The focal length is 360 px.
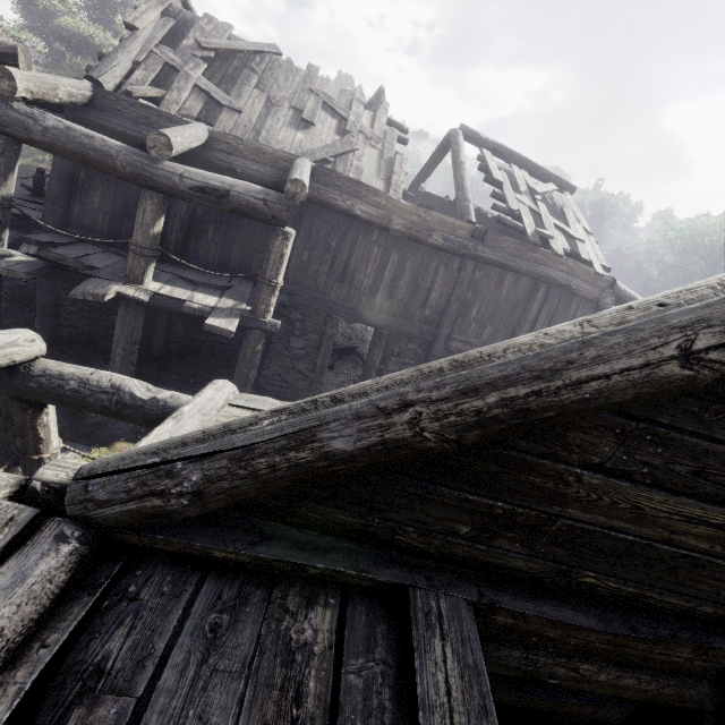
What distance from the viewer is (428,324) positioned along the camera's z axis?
33.9ft

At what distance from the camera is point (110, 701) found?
4.90 ft

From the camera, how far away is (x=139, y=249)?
6500mm

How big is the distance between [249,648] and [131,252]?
6.80 m

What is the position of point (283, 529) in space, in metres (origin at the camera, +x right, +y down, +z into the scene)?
(-0.48, 1.03, 2.22)

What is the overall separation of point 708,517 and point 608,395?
134 cm

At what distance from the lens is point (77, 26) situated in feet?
56.7

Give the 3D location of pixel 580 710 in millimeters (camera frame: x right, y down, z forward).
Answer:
(1672, 2671, 2779)

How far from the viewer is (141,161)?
6016 millimetres

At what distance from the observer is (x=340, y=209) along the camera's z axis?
28.7 ft

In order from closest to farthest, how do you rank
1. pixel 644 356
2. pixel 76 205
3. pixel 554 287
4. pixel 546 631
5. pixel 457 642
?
pixel 644 356 → pixel 457 642 → pixel 546 631 → pixel 76 205 → pixel 554 287

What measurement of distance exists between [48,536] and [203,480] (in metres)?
0.86

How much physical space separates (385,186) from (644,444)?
982 cm

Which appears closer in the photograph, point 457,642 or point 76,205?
point 457,642

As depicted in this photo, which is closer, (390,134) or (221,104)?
(221,104)

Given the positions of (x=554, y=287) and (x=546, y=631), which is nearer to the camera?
(x=546, y=631)

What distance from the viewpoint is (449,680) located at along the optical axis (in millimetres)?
1760

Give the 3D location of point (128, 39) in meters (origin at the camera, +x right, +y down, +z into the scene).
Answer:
(-5.55, -7.67, 8.59)

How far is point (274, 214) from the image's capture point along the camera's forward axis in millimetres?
6562

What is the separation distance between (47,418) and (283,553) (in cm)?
456

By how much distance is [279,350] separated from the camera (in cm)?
995

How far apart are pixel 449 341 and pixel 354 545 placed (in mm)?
8862

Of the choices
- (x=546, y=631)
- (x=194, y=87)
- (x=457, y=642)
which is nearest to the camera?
(x=457, y=642)
